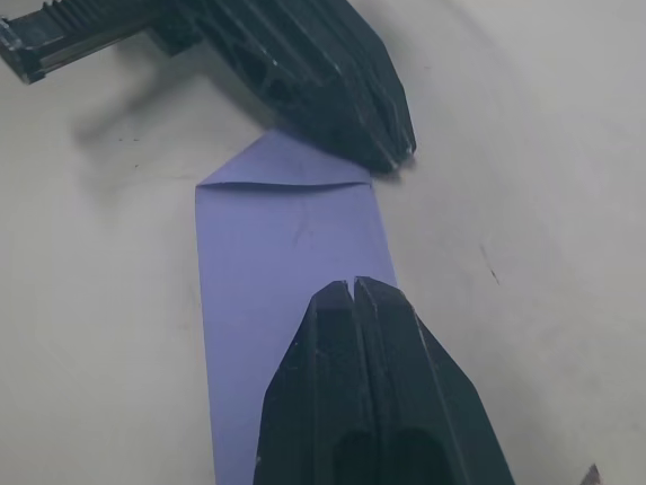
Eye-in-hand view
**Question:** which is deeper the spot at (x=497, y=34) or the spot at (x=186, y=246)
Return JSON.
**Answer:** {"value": "spot at (x=497, y=34)"}

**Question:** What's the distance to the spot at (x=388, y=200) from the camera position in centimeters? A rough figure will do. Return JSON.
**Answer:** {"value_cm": 13}

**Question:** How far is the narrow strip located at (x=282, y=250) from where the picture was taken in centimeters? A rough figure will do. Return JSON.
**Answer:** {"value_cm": 11}

